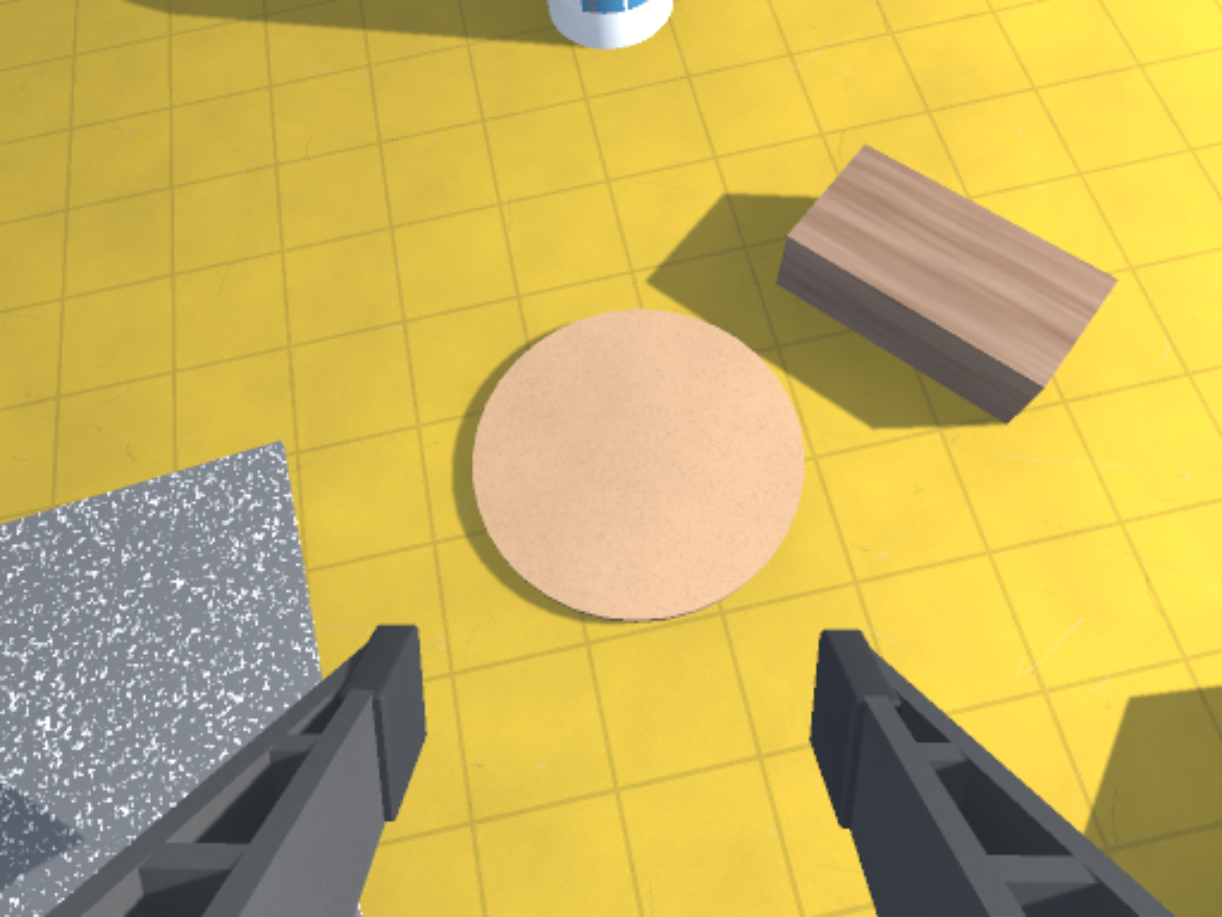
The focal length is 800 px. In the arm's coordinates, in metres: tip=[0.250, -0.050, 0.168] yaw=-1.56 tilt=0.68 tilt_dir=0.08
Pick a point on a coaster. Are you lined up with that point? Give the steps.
Coaster: pixel (638, 466)
Going straight down, the gripper lands at: (638, 719)
Gap right in the image ≈ 0.001 m
Gap up in the image ≈ 0.070 m
Image right, in the arm's axes = (cos(yaw), sin(yaw)) = (cos(-1.56), sin(-1.56)) = (0.011, -1.000)
Image up, in the arm's axes = (-sin(yaw), cos(yaw)) = (1.000, 0.011)
Move = gap right × image right + gap up × image up = 0.001 × (0.011, -1.000) + 0.070 × (1.000, 0.011) = (0.070, 0.000) m
Target = tip + move = (0.250, -0.050) + (0.070, 0.000) = (0.320, -0.050) m
Length of the move = √(0.070² + 0.000²) = 0.070 m
Lined up (within 0.02 m)? 0.070 ≥ 0.02, so no
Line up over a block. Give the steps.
Block: pixel (941, 282)
Going straight down, the gripper lands at: (638, 719)
Gap right in the image ≈ 0.086 m
Gap up in the image ≈ 0.116 m
Image right, in the arm's axes = (cos(yaw), sin(yaw)) = (cos(-1.56), sin(-1.56)) = (0.011, -1.000)
Image up, in the arm's axes = (-sin(yaw), cos(yaw)) = (1.000, 0.011)
Move = gap right × image right + gap up × image up = 0.086 × (0.011, -1.000) + 0.116 × (1.000, 0.011) = (0.117, -0.085) m
Target = tip + move = (0.250, -0.050) + (0.117, -0.085) = (0.367, -0.135) m
Length of the move = √(0.117² + (-0.085)²) = 0.145 m
Lined up to begin with (within 0.02 m)? 0.145 ≥ 0.02, so no
